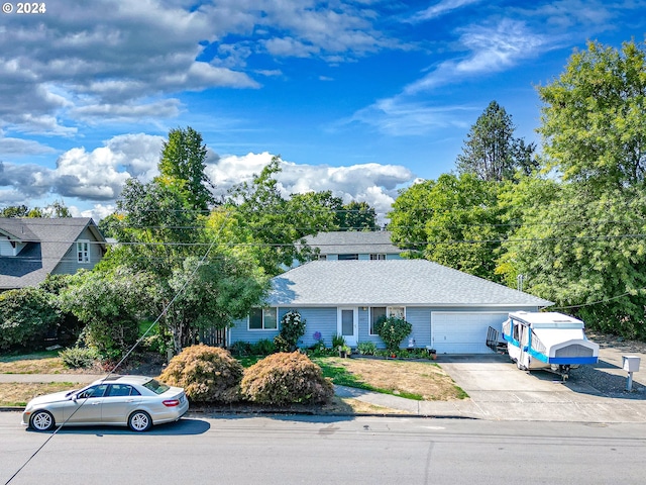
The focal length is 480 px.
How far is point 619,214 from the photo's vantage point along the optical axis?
84.6ft

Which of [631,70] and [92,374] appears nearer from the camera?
[92,374]

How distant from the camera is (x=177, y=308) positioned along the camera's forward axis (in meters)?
19.9

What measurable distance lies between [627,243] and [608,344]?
20.1 ft

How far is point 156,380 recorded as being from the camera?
597 inches

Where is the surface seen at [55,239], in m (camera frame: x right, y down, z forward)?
(-18.98, -0.18, 33.72)

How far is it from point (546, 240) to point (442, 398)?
15498 mm

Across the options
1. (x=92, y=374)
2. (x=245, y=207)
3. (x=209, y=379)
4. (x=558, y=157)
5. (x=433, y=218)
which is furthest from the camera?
(x=433, y=218)

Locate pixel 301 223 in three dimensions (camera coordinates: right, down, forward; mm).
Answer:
(-1716, -1477, 37656)

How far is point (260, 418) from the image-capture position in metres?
14.5

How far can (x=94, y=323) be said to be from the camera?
20.3 meters

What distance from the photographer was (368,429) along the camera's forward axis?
1348 centimetres

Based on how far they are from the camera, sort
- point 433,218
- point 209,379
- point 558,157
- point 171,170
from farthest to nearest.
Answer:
1. point 171,170
2. point 433,218
3. point 558,157
4. point 209,379

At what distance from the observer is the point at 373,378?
736 inches

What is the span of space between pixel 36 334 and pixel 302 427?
16.5 meters

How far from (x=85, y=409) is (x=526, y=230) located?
88.9 ft

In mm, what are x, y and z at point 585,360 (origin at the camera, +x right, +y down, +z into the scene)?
(9604, 4295, 17391)

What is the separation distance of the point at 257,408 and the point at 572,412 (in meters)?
10.1

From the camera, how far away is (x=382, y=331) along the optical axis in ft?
77.2

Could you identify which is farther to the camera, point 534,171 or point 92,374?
point 534,171

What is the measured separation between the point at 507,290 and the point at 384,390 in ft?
36.4

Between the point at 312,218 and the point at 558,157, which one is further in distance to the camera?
the point at 312,218

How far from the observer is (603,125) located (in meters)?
26.9
